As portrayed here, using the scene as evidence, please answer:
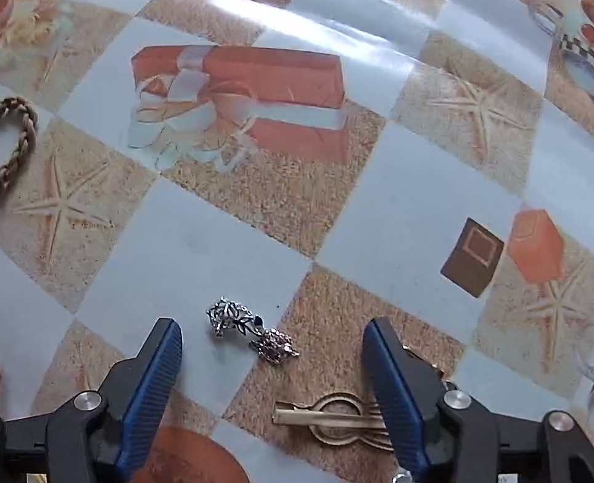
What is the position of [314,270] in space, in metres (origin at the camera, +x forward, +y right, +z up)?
(0.132, 0.006, -0.010)

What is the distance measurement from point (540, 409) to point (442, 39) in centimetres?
17.1

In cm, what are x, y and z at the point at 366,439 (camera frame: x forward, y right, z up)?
(12.0, 2.6, -7.0)

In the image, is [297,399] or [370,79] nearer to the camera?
[297,399]

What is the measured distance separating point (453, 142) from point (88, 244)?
151 mm

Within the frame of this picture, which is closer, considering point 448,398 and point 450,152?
point 448,398

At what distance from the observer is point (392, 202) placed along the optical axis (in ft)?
0.451

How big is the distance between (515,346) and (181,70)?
17.9cm

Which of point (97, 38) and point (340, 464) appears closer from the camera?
point (340, 464)

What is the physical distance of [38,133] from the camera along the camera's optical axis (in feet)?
0.458

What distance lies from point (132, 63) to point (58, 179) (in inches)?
2.44

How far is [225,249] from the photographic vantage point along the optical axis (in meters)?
0.132

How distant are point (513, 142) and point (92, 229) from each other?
18.0 centimetres

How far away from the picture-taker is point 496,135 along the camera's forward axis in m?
0.145

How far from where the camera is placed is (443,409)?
74mm

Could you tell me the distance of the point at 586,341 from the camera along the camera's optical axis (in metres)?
0.129

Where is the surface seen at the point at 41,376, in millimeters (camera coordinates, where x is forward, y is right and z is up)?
(119, -100, -55)

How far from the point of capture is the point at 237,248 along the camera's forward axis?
13.2 cm

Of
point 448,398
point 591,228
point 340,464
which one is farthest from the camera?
point 591,228

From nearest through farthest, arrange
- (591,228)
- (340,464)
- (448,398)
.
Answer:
(448,398), (340,464), (591,228)

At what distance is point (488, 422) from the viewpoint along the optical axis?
6.8 cm

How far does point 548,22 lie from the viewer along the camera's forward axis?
159mm

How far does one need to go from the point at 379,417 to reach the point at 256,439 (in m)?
0.043
